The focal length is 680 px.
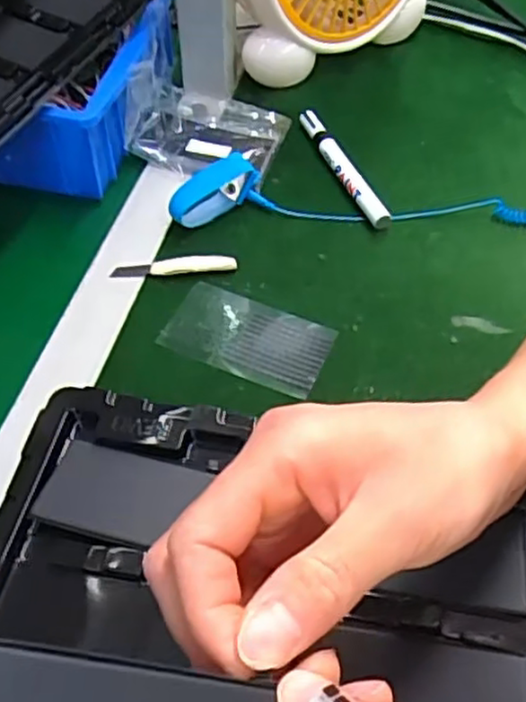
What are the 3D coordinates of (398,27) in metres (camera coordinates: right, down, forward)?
(0.136, -0.327, 0.654)

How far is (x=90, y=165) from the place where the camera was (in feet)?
1.649

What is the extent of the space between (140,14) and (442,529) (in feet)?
1.520

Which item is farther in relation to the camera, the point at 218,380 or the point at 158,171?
the point at 158,171

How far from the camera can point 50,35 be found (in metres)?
0.473

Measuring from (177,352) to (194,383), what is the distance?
0.027 meters

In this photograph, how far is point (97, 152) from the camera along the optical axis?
49.3 centimetres

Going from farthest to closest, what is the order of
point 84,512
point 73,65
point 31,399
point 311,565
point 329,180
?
point 329,180 > point 73,65 > point 31,399 > point 84,512 > point 311,565

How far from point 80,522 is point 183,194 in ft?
0.860

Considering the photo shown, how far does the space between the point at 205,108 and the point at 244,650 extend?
50.3 centimetres

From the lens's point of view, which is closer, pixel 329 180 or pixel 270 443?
pixel 270 443

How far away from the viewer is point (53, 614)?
30.6 centimetres

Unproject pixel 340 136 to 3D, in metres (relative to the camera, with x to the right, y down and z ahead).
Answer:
(0.068, -0.188, 0.577)

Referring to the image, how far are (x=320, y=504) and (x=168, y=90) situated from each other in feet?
1.514

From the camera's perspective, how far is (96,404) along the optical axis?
1.151 feet

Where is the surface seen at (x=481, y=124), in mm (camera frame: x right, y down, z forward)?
(199, -207, 589)

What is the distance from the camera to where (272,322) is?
46.4 cm

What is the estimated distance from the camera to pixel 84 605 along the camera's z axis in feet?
1.007

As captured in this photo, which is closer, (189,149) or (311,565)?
(311,565)

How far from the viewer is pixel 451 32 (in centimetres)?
67.6

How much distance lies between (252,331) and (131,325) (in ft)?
0.266

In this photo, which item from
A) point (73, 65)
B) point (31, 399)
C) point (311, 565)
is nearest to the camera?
point (311, 565)

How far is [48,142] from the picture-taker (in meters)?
0.487
